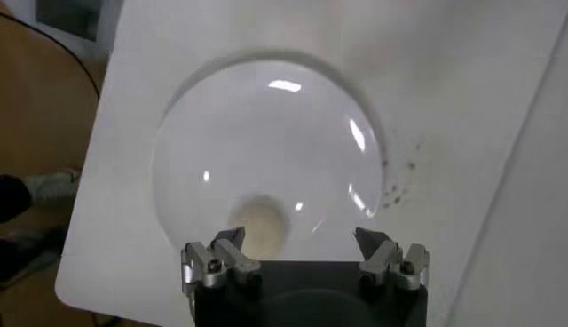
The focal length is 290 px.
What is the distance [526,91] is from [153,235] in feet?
1.954

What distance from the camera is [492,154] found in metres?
0.447

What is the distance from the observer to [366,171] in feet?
1.384

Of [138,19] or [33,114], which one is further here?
[33,114]

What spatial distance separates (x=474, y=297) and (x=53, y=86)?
1351 mm

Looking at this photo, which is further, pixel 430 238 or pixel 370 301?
pixel 430 238

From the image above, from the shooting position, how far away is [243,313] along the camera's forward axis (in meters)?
0.125

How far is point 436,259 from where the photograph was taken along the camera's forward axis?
466 millimetres

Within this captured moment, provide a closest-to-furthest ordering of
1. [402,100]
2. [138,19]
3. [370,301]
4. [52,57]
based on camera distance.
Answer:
1. [370,301]
2. [138,19]
3. [402,100]
4. [52,57]

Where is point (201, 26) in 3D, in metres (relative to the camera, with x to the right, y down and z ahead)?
(-0.115, -0.185, 0.386)

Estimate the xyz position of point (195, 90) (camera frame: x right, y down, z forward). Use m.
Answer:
(-0.119, -0.096, 0.376)

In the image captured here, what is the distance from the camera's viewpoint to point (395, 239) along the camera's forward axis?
17.90 inches

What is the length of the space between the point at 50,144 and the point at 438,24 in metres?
1.264

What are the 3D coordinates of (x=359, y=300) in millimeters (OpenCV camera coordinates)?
(33, 63, 133)

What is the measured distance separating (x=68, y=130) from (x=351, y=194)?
3.608 feet

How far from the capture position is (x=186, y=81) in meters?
0.393

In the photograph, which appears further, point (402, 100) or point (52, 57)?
point (52, 57)

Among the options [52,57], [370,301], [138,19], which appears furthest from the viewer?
[52,57]

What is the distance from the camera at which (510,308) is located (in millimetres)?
396

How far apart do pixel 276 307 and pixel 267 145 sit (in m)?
0.297

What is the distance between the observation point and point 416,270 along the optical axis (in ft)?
0.486

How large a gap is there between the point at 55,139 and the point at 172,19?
96.9cm

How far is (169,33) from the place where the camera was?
0.383 metres
